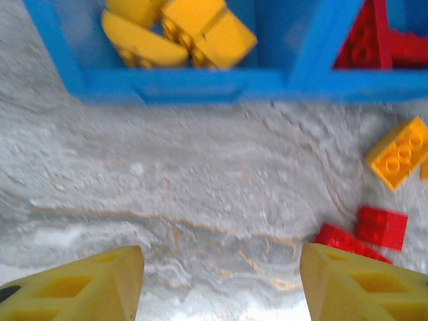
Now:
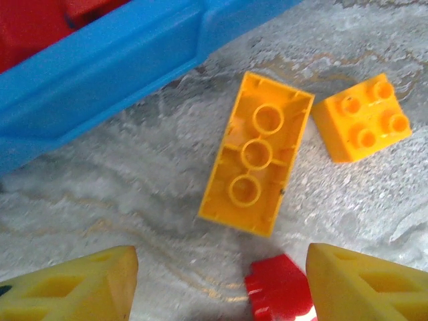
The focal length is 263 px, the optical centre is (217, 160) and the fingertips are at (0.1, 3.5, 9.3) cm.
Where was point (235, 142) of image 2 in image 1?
[398, 144]
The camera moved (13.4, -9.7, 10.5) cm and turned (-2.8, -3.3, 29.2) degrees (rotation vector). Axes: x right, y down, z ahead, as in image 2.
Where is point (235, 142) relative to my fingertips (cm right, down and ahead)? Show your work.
In image 1: (398, 144)
Lens distortion: small
With the camera's turn undone = (398, 144) rotated by (2.8, 3.3, -29.2) degrees = (387, 36)
Disparity in x = 387 - 235 = 152 px
Pixels from centre = 387 - 217 = 170 px
Depth = (focal length × move right - pixels from centre × move ahead) / disparity = (263 × 13.4 - 170 × 10.5) / 152 = (3524.2 - 1785) / 152 = 1739.2 / 152 = 11.4 cm
Right of the camera = (x - centre x) × depth / focal length = (235 - 217) × 11.4 / 263 = 0.8 cm
Down from the camera = (y - centre y) × depth / focal length = (142 - 160) × 11.4 / 263 = -0.8 cm
From the fingertips = (right, down, depth) - fingertips = (0.8, -0.8, 11.4) - (0.1, 3.5, 9.3) = (0.7, -4.3, 2.1) cm
Is that point where the fingertips would close? no
